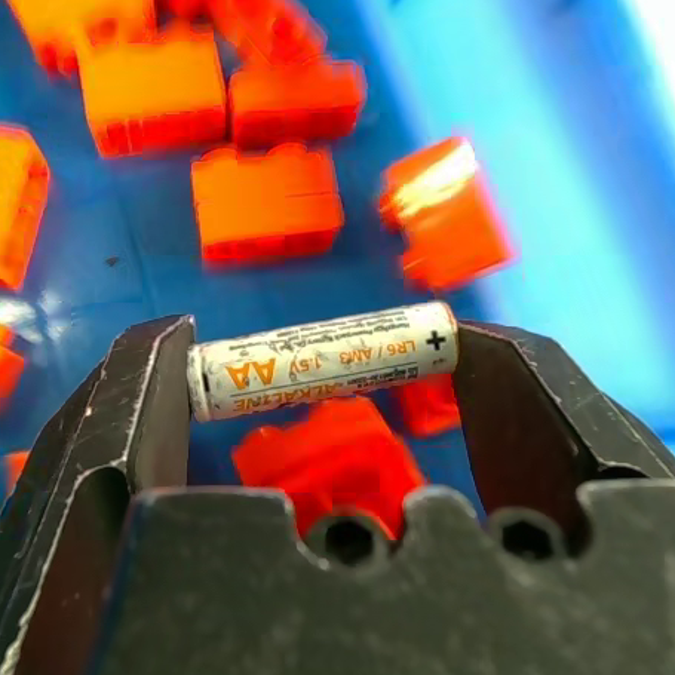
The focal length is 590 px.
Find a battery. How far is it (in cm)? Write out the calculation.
Location: (392, 347)
Edges: (189, 385), (456, 335)
Size in the image = √((456 − 189)² + (385 − 335)²) = 272 px
Real size ≈ 4.6 cm
Distance from the camera = focal length × real size / size in the image = 590 × 4.6 / 272 = 10.0 cm
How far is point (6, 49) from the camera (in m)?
0.149
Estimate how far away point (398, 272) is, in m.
0.145
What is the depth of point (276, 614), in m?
0.047
